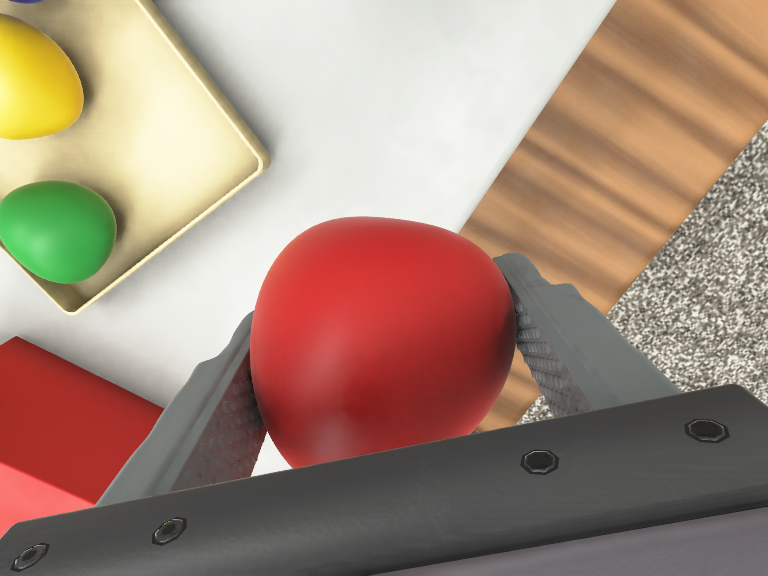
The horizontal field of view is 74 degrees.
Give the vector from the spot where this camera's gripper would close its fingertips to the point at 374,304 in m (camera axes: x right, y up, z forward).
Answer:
(-0.004, 0.005, -0.070)

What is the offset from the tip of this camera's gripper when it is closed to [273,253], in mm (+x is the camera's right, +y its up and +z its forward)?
(-99, 39, 266)

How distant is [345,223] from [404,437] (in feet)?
0.191

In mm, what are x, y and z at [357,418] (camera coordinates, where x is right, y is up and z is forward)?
(-6, -30, 116)

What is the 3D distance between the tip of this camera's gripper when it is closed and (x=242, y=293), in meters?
0.308

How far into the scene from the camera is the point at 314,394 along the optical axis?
0.381 feet

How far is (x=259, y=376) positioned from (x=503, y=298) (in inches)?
2.66

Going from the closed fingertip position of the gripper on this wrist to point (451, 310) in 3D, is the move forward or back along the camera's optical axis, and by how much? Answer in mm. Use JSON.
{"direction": "back", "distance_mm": 63}

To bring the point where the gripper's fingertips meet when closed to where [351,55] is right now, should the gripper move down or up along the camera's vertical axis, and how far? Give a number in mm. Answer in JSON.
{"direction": "up", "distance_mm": 189}

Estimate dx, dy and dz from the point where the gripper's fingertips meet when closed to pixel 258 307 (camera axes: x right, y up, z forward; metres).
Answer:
(-0.036, 0.003, -0.046)

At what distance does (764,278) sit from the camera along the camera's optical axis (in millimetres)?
1437

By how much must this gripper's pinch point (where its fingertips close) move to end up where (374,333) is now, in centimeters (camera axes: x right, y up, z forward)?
(-0.4, -0.1, -7.1)

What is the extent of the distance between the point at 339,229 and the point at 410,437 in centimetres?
5.6

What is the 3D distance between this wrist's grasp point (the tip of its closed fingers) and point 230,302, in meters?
0.316

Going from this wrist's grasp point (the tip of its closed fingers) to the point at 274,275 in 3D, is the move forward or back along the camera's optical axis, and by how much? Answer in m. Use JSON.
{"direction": "back", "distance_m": 0.048}

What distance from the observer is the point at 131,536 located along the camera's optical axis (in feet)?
0.231

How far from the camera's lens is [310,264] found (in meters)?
0.126

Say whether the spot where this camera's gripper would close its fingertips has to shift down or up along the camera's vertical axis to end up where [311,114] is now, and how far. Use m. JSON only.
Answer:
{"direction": "up", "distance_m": 0.149}

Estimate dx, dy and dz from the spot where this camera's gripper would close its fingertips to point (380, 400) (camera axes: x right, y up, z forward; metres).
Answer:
(-0.002, -0.017, -0.070)

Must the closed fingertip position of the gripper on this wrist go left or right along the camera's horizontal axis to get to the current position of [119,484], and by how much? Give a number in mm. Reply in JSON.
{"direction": "left", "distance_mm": 54}
